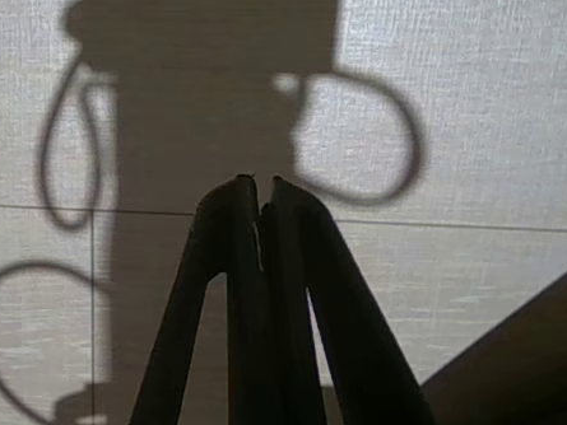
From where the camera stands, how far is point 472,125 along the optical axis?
1.501 ft

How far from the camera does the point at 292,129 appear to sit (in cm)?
44.8

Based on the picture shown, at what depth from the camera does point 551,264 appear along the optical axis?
1.611ft

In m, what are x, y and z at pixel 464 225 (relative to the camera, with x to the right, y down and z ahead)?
(0.098, 0.008, 0.478)

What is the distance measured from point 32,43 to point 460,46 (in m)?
0.219

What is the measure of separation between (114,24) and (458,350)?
27.3 cm

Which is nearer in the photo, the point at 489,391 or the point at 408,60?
the point at 408,60

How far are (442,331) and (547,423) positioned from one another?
3.39 inches

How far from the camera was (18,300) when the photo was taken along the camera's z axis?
0.469 metres

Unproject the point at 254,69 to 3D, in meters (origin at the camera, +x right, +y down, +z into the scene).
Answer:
(-0.017, -0.074, 0.435)

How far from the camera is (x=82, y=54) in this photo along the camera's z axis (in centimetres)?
42.3

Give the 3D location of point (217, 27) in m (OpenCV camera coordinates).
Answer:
(-0.035, -0.094, 0.426)

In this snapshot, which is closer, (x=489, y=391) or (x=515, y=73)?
(x=515, y=73)

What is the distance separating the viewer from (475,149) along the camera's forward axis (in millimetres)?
462

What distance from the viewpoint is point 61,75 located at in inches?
16.75

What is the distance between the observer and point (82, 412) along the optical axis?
500 millimetres

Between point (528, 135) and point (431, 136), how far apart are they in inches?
2.02

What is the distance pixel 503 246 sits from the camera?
1.589 ft

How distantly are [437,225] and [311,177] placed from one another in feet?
0.253

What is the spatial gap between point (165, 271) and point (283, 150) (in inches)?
3.80
